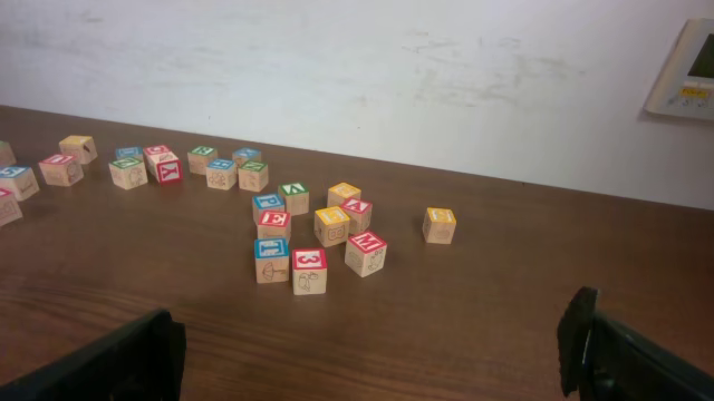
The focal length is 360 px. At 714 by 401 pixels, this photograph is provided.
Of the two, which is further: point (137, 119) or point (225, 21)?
point (137, 119)

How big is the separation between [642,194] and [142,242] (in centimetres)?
73.5

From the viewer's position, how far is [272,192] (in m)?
0.499

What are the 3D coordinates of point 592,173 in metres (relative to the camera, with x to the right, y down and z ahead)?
(0.391, -0.043, 0.588)

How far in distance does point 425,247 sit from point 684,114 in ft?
1.456

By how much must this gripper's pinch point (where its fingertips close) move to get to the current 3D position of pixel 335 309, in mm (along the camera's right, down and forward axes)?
(-16, 64, 230)

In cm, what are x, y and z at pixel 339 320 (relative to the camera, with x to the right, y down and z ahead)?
(-1.2, 10.5, 31.3)

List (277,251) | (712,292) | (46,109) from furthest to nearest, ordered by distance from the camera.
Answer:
(46,109) → (712,292) → (277,251)

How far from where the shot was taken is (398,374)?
0.272 m

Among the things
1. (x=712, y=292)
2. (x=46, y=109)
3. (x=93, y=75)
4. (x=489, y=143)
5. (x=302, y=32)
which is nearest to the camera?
(x=712, y=292)

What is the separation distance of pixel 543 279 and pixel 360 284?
202 mm

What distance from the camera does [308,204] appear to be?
0.479 meters

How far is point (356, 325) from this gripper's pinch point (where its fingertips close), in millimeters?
228

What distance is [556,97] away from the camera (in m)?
0.540

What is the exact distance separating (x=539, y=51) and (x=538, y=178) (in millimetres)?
204

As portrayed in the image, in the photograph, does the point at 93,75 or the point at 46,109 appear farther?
the point at 46,109

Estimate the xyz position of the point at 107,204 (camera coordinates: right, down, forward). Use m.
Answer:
(-0.298, 0.006, 0.435)

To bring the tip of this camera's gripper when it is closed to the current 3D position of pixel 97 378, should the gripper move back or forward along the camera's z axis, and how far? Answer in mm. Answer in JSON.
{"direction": "back", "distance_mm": 32}

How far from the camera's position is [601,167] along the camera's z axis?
581 millimetres

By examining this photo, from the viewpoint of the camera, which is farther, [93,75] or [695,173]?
[93,75]

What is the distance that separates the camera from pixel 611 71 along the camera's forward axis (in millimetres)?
512

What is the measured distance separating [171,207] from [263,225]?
0.147 meters

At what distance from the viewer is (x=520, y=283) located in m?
0.380

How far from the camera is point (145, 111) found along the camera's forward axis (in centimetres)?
65.4

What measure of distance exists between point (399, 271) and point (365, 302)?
0.201ft

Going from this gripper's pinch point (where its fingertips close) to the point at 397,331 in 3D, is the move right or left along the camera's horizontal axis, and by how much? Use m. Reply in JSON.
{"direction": "right", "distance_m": 0.038}

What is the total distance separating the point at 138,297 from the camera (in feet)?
1.029
